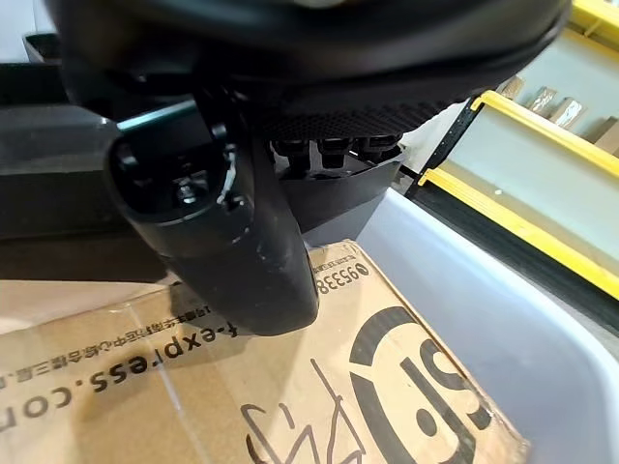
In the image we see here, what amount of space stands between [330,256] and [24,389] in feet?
0.375

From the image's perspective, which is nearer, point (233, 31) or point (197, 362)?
point (233, 31)

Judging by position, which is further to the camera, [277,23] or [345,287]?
[345,287]

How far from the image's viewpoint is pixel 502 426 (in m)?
0.118

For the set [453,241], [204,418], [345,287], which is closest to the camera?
[204,418]

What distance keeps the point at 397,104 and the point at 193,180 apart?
4.1 cm

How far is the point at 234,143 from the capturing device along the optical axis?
54 mm

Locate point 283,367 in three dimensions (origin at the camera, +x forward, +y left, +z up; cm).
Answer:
(10.1, 0.9, -4.4)

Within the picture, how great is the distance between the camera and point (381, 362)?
4.55 inches

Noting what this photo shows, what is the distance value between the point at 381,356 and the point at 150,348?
0.277 ft

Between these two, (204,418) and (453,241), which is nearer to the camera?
(204,418)

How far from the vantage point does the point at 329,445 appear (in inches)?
3.54

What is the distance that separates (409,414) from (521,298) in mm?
97

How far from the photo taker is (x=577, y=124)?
1.163m

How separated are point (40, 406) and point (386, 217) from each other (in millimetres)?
182

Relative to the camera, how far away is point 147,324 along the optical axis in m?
0.097

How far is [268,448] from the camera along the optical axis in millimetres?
84

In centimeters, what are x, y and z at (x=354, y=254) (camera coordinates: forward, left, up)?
(15.2, -2.4, -0.7)

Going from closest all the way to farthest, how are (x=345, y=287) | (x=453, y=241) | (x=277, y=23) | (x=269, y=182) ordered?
(x=277, y=23)
(x=269, y=182)
(x=345, y=287)
(x=453, y=241)

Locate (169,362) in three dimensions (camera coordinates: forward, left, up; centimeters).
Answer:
(9.1, 4.4, -3.8)

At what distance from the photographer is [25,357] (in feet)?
0.268

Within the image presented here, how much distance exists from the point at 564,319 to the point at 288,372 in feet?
0.466

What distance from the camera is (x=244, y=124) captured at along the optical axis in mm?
58
